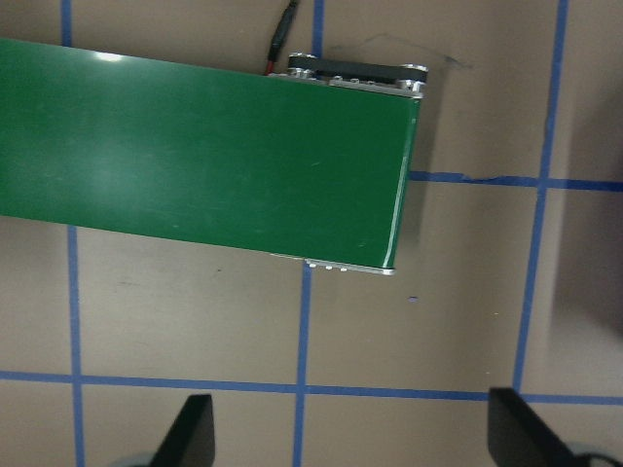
<question>Has the spot at pixel (175, 85) got more than 200 mm of space between it and the camera?
[A] Yes [B] No</question>
<answer>A</answer>
<question>what is distance of the spot at pixel (314, 341) to the camera
[A] 737 mm [B] 1111 mm [C] 489 mm</question>
<answer>C</answer>
<question>Along the viewing direction, how far away is the spot at pixel (87, 293)?
[A] 477 mm [B] 274 mm</question>
<answer>A</answer>
